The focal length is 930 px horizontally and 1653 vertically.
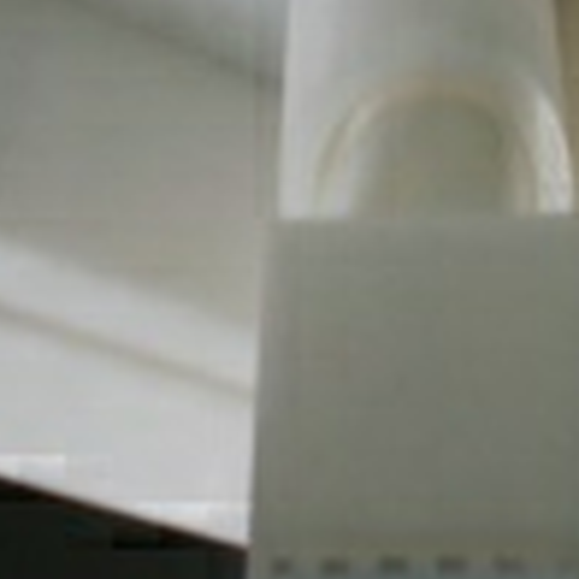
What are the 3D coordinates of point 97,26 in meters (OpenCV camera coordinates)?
(-0.026, -0.021, 0.130)

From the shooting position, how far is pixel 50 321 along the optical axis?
12.2 cm

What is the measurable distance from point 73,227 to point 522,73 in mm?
57

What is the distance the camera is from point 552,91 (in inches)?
3.94

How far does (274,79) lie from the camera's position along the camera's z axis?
0.442 ft

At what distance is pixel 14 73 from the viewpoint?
0.408 ft

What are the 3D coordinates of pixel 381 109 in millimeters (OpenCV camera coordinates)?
(10, -11, 97)

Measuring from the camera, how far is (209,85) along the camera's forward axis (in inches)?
5.22

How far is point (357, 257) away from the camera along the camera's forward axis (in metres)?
0.077

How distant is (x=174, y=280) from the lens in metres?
0.120

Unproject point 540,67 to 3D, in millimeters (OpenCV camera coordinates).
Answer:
(27, -14, 99)

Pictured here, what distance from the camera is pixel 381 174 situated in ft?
0.309

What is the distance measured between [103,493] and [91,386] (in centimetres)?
1.5

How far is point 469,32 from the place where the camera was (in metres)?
0.096
